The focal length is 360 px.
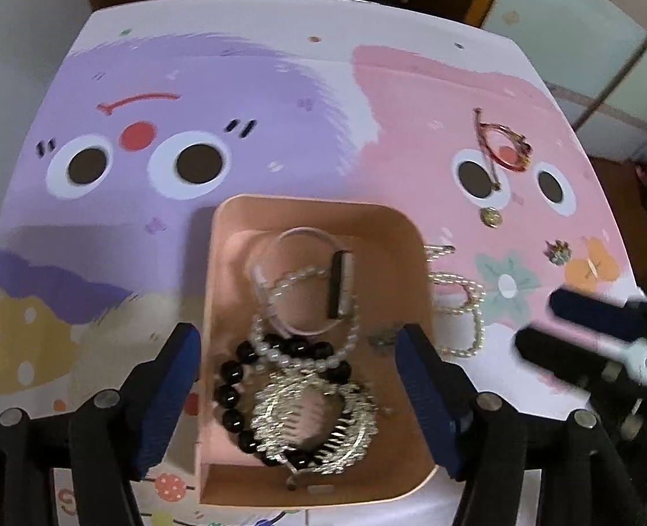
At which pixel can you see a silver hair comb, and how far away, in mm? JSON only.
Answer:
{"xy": [316, 411], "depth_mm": 210}

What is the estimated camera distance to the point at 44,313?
0.644 ft

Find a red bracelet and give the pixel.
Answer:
(506,145)

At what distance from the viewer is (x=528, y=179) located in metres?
0.328

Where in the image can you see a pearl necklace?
(470, 306)

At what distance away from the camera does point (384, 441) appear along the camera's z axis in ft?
0.687

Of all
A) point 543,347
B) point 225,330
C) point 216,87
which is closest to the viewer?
point 543,347

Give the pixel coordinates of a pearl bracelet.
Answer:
(296, 282)

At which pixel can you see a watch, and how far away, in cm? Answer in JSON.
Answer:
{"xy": [341, 284], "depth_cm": 21.7}

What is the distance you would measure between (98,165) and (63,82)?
0.149 metres

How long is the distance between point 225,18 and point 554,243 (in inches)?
17.51

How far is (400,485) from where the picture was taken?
170 mm

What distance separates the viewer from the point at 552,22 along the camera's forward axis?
70.8 cm

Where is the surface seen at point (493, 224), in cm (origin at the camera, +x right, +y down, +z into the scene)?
(15.4, -3.2, 29.4)

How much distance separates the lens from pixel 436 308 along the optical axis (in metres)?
0.255

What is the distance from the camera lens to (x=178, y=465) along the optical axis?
0.603 feet

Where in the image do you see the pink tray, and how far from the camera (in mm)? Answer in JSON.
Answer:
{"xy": [403, 229], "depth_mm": 229}

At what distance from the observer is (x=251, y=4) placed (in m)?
0.358

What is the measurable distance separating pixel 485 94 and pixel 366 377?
35.9 cm

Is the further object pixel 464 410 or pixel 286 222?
pixel 286 222

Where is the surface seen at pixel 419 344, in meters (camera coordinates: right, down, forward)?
(0.030, 0.026, 0.107)

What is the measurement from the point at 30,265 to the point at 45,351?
0.070m

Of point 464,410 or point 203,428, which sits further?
point 203,428
